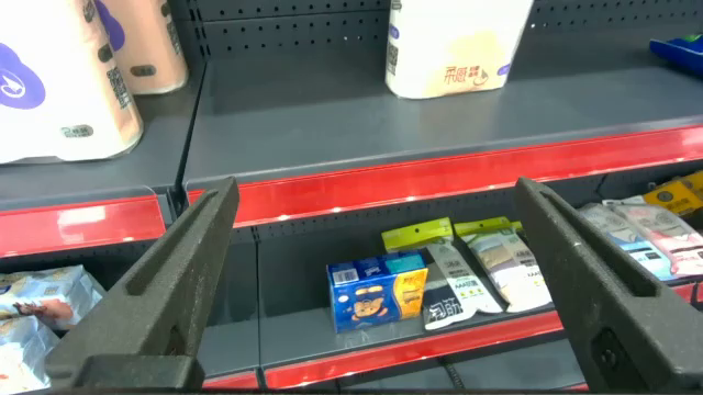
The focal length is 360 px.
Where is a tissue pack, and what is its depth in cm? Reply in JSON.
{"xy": [450, 49], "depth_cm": 40.2}
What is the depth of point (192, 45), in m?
0.527
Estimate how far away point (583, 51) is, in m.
0.557
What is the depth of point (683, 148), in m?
0.402
